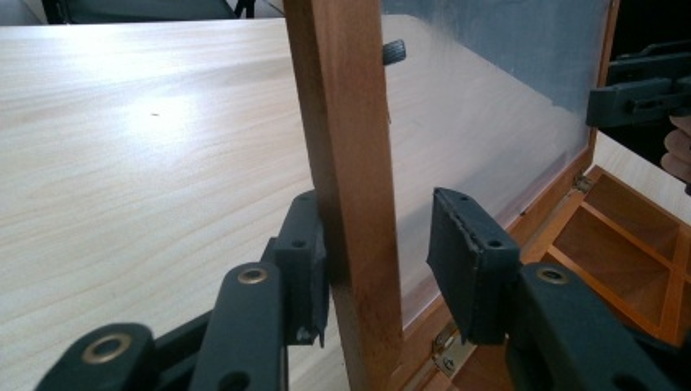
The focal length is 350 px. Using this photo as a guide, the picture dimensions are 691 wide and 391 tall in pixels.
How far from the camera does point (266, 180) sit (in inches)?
8.99

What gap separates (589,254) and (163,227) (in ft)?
0.783

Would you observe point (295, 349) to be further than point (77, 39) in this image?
No

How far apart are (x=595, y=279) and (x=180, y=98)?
0.962ft

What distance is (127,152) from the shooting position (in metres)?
0.211

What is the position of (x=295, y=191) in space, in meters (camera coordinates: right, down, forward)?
(-0.031, -0.002, 0.229)

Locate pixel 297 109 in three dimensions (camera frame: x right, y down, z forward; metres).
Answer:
(-0.039, -0.071, 0.294)

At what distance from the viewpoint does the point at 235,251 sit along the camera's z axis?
187 millimetres

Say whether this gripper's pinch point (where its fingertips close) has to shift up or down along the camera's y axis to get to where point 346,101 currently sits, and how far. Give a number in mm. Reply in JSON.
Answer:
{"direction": "up", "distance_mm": 24}

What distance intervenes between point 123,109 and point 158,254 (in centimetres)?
12.0

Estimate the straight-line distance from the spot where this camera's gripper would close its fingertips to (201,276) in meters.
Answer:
0.106

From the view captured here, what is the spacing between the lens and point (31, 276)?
5.92 inches

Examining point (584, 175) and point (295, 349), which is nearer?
point (295, 349)

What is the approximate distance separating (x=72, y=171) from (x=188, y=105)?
9.2 cm

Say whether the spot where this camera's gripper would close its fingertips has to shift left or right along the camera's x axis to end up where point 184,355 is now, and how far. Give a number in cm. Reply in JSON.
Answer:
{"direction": "left", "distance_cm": 3.9}

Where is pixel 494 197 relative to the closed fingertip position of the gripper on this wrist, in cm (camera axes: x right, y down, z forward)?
(5.8, -0.5, 4.7)

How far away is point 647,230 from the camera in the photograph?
231 millimetres

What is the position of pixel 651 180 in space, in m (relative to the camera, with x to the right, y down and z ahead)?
(0.354, -0.017, 0.402)

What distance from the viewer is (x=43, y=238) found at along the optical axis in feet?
0.532

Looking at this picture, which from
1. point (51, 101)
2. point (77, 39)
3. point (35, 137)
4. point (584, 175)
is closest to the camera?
point (35, 137)

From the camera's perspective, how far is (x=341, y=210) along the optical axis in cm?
7.1

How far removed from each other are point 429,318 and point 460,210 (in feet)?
0.117

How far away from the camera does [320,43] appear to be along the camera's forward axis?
0.060 metres

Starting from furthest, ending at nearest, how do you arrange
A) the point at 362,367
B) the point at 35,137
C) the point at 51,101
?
the point at 51,101, the point at 35,137, the point at 362,367

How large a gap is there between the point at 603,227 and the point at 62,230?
0.968 feet

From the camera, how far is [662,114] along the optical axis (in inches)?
8.09
